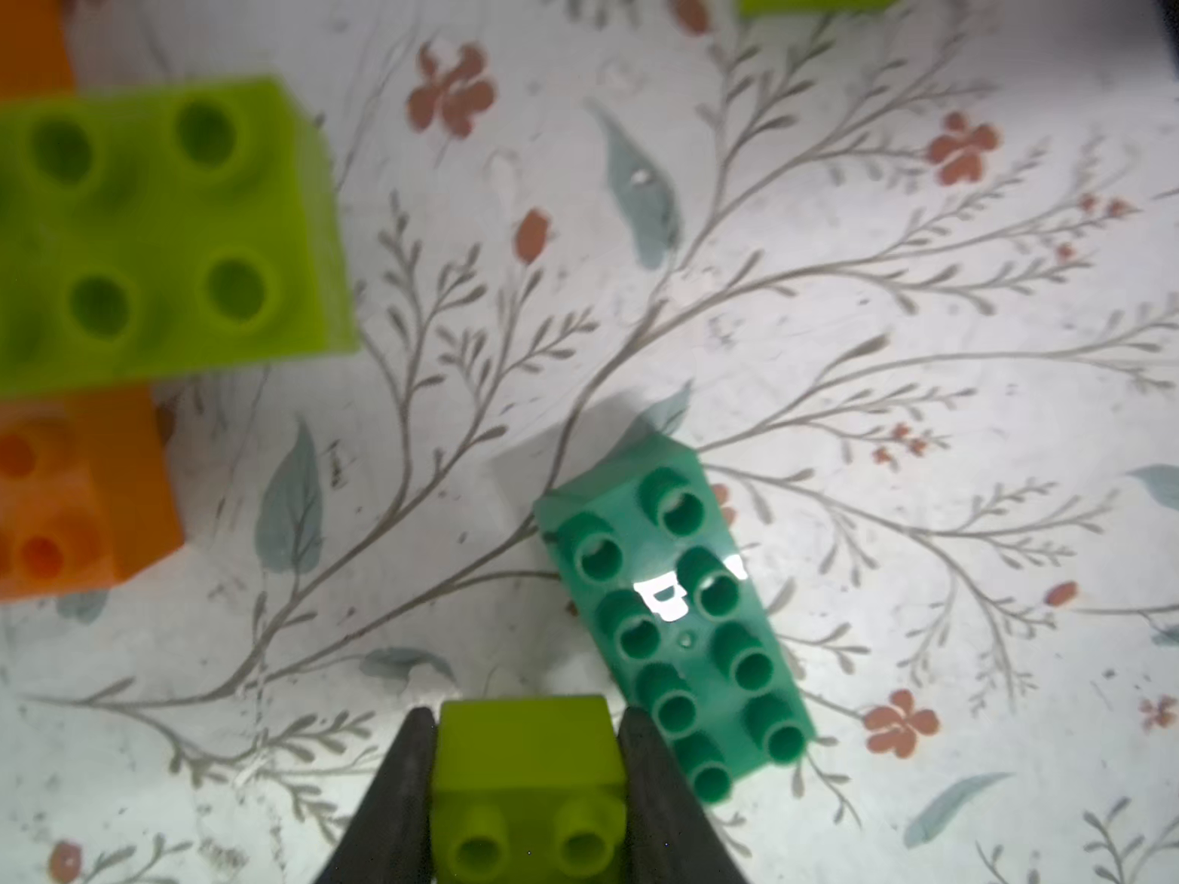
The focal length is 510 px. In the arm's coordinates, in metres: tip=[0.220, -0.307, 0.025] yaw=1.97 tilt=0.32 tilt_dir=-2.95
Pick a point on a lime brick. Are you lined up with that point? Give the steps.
Lime brick: pixel (525, 771)
Spot straight below the gripper: (536, 733)
Offset right in the image ≈ -0.003 m
Offset up in the image ≈ 0.009 m, after correcting for the viewing angle (in raw pixels, the point is below the landing spot)
Image right, in the arm's axes = (cos(yaw), sin(yaw)) = (cos(1.97), sin(1.97)) = (-0.389, 0.921)
Image up, in the arm's axes = (-sin(yaw), cos(yaw)) = (-0.921, -0.389)
Move = offset right × image right + offset up × image up = -0.003 × (-0.389, 0.921) + 0.009 × (-0.921, -0.389) = (-0.007, -0.006) m
Goal = tip + move = (0.220, -0.307) + (-0.007, -0.006) = (0.213, -0.313) m
Length of the move = √((-0.007)² + (-0.006)²) = 0.009 m
Lined up (within 0.02 m)? 0.009 < 0.02, so yes
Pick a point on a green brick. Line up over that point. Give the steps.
Green brick: pixel (677, 626)
Spot straight below the gripper: (536, 733)
Offset right in the image ≈ 0.027 m
Offset up in the image ≈ 0.019 m
Image right, in the arm's axes = (cos(yaw), sin(yaw)) = (cos(1.97), sin(1.97)) = (-0.389, 0.921)
Image up, in the arm's axes = (-sin(yaw), cos(yaw)) = (-0.921, -0.389)
Move = offset right × image right + offset up × image up = 0.027 × (-0.389, 0.921) + 0.019 × (-0.921, -0.389) = (-0.028, 0.017) m
Goal = tip + move = (0.220, -0.307) + (-0.028, 0.017) = (0.192, -0.290) m
Length of the move = √((-0.028)² + 0.017²) = 0.033 m
Lined up before moving (within 0.02 m)? 0.033 ≥ 0.02, so no
